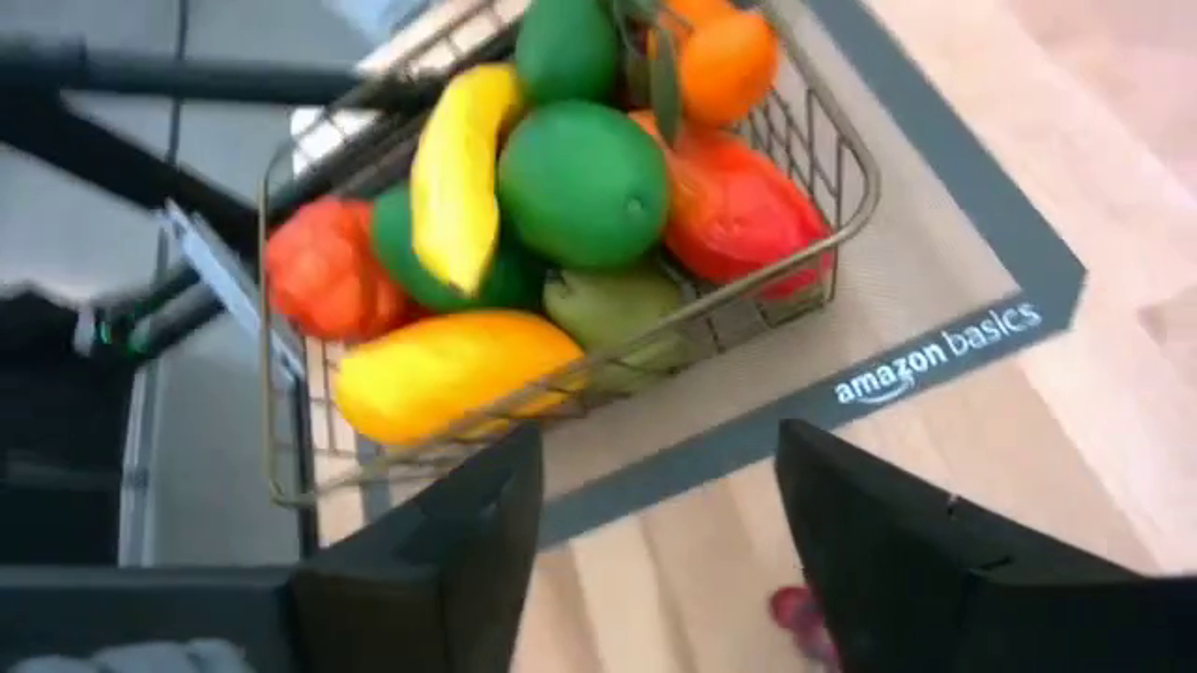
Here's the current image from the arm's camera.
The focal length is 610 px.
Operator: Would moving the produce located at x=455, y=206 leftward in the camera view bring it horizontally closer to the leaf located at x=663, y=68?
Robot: no
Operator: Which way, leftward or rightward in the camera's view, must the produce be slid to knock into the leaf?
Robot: rightward
